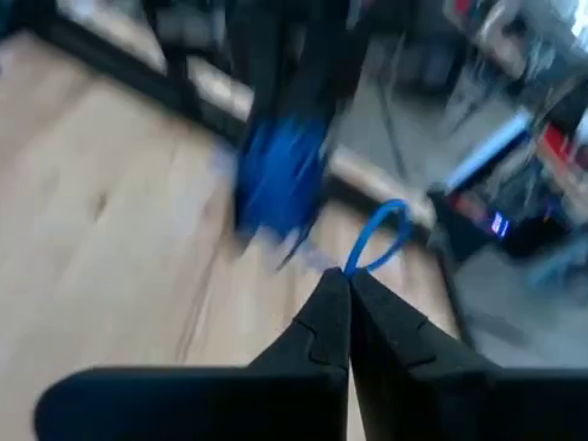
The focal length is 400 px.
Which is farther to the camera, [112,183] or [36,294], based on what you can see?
[112,183]

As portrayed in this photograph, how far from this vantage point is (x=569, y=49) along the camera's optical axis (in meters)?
3.449

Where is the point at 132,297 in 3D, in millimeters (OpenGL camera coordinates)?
(-146, -69, -363)

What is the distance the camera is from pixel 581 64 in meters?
3.314

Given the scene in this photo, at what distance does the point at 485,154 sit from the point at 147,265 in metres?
2.193

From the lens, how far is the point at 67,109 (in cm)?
45.7

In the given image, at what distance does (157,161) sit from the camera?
0.487 m

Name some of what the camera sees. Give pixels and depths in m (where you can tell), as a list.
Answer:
- coil (278, 184): 0.168 m
- blue cord (379, 240)

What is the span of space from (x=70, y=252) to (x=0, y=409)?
132 millimetres

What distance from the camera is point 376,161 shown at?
2.826 m

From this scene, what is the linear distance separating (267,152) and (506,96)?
4.457 m

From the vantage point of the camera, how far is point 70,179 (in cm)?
40.2

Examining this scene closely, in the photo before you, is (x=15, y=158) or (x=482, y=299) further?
(x=482, y=299)

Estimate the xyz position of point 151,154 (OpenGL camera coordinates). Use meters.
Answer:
(-0.173, 0.080, -0.487)

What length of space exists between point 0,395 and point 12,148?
23.3 cm

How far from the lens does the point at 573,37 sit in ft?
11.670

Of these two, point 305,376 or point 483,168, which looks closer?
point 305,376

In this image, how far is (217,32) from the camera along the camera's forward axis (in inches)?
9.34
